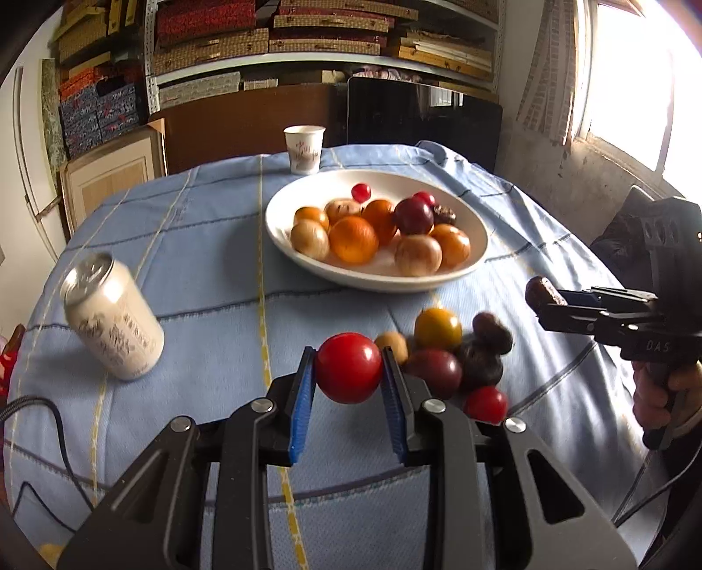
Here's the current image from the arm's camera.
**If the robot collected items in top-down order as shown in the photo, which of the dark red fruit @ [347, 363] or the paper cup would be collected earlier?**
The paper cup.

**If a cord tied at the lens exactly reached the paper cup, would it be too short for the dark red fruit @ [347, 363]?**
No.

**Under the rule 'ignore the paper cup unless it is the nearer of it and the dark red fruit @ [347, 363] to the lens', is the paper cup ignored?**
Yes.

